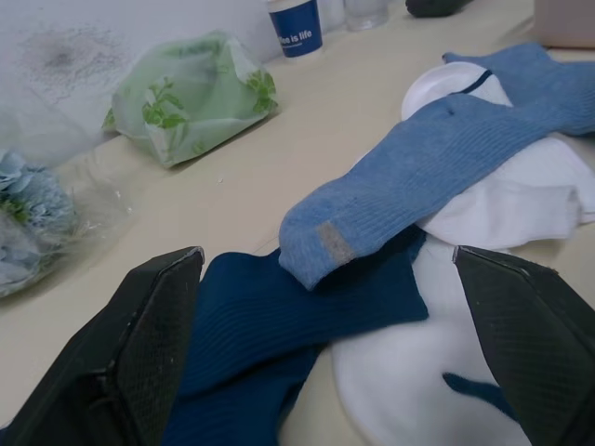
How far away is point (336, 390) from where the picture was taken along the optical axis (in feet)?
0.475

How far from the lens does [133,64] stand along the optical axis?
520 millimetres

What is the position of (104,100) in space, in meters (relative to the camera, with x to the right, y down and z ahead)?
(-0.270, -0.170, 0.514)

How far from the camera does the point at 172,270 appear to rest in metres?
0.081

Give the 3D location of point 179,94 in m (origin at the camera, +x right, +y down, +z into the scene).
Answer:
(-0.115, -0.125, 0.361)

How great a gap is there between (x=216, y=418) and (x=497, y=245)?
144 millimetres

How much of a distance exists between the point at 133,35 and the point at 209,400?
0.525 meters

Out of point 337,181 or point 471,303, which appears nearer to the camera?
point 471,303

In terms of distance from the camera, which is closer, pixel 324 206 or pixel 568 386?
pixel 568 386

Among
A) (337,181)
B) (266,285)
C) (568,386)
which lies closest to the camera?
(568,386)

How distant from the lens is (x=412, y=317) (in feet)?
0.509

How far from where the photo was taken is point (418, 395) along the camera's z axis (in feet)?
0.427

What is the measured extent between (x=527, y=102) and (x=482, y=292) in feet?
0.777

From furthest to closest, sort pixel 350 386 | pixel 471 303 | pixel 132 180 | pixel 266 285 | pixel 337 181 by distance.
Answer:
pixel 132 180 → pixel 337 181 → pixel 266 285 → pixel 350 386 → pixel 471 303

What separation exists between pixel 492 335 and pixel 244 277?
129 mm

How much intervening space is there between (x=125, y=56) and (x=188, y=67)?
197mm

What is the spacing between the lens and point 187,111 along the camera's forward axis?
0.360 m

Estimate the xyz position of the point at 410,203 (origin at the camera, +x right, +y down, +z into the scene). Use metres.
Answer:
(0.062, -0.010, 0.201)

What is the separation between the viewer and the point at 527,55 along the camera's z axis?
31.8 centimetres

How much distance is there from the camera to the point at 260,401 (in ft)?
0.453

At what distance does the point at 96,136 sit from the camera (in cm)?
52.1

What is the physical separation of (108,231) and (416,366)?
267mm

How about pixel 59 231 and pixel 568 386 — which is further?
pixel 59 231
